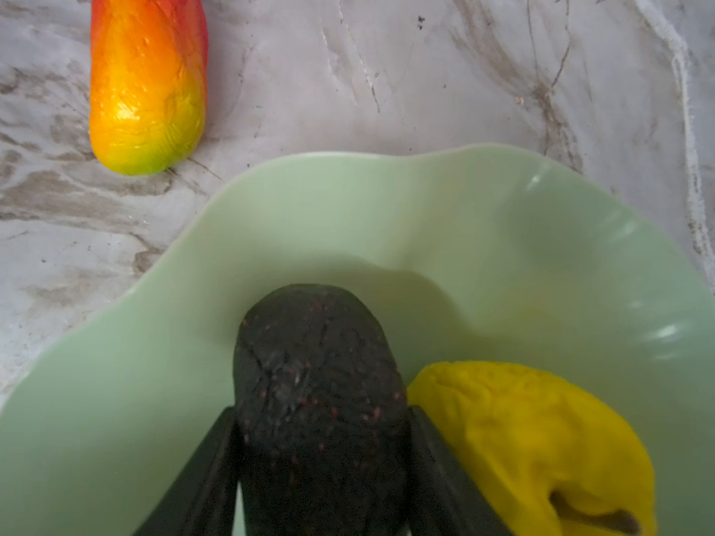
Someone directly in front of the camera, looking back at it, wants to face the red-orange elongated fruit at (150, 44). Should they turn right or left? right
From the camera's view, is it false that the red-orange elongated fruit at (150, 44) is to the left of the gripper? no
